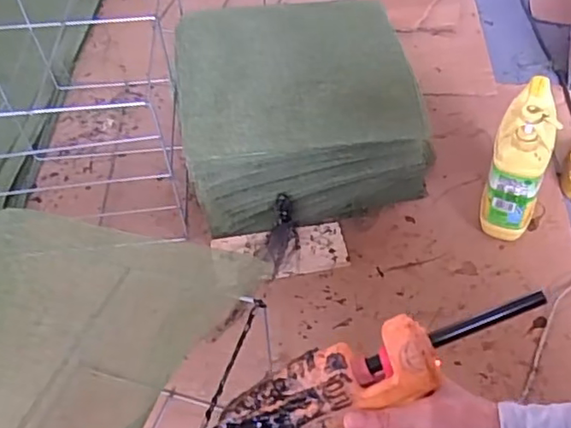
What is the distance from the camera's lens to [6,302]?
0.528 metres

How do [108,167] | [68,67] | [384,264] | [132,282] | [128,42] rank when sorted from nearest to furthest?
[132,282] → [384,264] → [108,167] → [68,67] → [128,42]

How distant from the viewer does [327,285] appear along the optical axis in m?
0.844

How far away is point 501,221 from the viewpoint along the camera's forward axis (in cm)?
83.9

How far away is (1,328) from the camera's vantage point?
0.509 m

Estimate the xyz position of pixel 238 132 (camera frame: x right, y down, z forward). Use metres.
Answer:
(-0.063, -0.109, 0.784)

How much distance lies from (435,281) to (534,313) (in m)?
0.141

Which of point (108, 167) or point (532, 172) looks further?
point (108, 167)

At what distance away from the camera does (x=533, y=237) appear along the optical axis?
34.66 inches

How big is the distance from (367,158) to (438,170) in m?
0.179

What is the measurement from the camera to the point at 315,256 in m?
0.868

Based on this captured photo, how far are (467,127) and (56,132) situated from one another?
74.2 centimetres

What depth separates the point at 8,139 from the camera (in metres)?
1.009

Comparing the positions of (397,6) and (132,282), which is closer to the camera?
(132,282)

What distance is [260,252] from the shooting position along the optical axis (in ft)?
2.848

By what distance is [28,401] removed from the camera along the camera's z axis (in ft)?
1.545

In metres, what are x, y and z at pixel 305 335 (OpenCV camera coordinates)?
(0.028, 0.161, 0.794)

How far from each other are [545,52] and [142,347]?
1.099 m

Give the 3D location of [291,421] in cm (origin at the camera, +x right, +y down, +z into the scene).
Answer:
(0.5, 14.1, 40.9)

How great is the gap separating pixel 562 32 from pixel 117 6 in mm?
1045

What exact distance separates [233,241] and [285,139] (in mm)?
194

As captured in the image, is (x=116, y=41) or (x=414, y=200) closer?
(x=414, y=200)

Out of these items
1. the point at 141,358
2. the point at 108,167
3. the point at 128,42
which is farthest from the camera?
the point at 128,42
